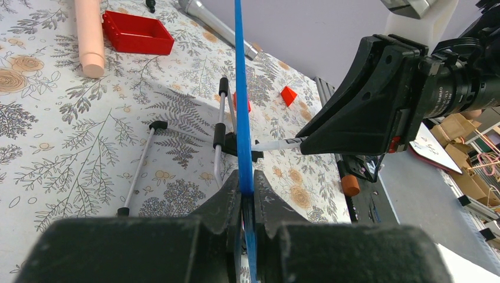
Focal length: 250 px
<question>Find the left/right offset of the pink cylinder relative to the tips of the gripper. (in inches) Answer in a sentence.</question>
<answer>For the fingers to line up with the pink cylinder, the hand should shift 9.5 inches left.</answer>
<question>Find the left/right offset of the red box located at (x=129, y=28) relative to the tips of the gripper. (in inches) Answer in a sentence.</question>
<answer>For the fingers to line up with the red box located at (x=129, y=28), the hand should shift 8.5 inches left.</answer>
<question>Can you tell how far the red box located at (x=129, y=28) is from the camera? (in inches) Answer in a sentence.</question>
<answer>The picture puts the red box located at (x=129, y=28) at a depth of 17.6 inches.</answer>
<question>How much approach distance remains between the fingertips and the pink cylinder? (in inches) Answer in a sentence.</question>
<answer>The remaining forward travel before the fingers are even with the pink cylinder is 11.2 inches.</answer>
